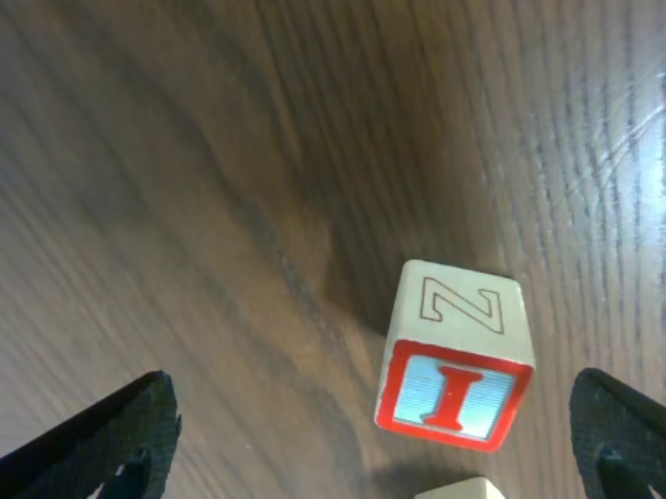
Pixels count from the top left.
- Please give the three-axis offset from the jaws to the block seen at (456, 366).
- Right 1.9 centimetres; up 0.5 centimetres; forward 0.6 centimetres.
